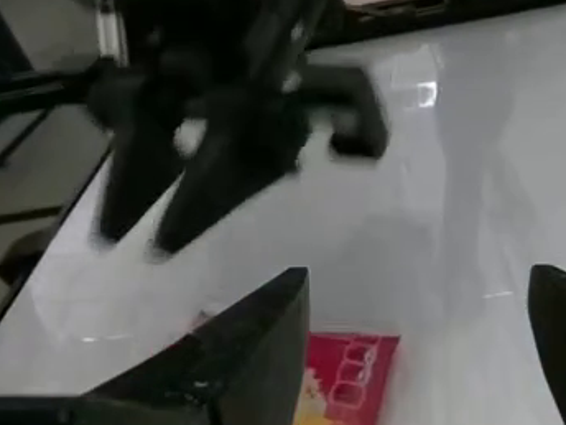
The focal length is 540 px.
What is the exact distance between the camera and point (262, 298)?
90mm

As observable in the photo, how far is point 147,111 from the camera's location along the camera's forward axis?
0.27 m

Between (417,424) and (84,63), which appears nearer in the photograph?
(417,424)

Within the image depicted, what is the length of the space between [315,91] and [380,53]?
0.32 metres

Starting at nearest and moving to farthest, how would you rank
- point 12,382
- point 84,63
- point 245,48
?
point 245,48 < point 12,382 < point 84,63

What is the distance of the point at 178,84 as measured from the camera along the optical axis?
27.4cm

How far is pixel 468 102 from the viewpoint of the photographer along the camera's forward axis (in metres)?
0.40

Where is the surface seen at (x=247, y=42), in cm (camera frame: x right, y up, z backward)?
(-1.5, 7.7, -24.4)

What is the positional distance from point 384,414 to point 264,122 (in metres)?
0.14

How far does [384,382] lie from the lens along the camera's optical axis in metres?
0.23

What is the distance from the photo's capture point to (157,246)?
0.777 ft

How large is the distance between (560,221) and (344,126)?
0.14 meters

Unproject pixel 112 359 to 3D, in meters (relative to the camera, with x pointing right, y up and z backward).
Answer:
(-0.088, -0.078, -0.300)

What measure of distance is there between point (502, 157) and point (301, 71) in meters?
0.17

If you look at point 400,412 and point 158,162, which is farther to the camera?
point 158,162

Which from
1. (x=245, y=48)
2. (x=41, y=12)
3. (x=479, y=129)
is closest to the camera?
(x=245, y=48)

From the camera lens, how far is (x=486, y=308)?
0.25 m

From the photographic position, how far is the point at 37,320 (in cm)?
34.5

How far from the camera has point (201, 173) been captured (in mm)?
239

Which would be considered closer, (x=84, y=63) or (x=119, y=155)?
(x=119, y=155)

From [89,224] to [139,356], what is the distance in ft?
0.49

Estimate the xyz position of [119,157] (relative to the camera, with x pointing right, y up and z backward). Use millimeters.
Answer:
(-74, 26, -260)

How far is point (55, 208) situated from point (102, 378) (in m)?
0.20
